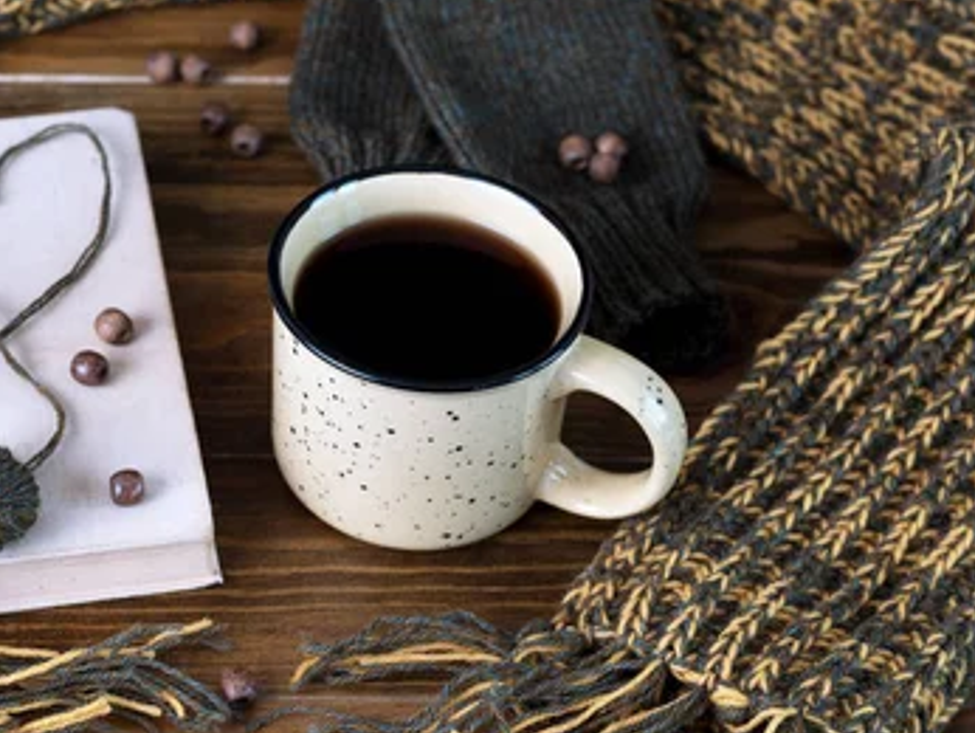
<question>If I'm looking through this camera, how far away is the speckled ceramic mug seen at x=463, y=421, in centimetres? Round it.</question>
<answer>About 82 centimetres.</answer>
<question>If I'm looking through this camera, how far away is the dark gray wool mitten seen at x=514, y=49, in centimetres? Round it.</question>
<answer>About 100 centimetres.</answer>
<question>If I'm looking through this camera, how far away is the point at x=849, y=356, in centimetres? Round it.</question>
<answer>About 89 centimetres.</answer>
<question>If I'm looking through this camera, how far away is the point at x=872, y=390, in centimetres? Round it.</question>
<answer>About 88 centimetres.</answer>
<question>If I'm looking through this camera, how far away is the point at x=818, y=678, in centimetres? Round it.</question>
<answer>About 82 centimetres.</answer>
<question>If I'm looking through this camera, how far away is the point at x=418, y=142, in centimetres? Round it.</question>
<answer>About 99 centimetres.</answer>
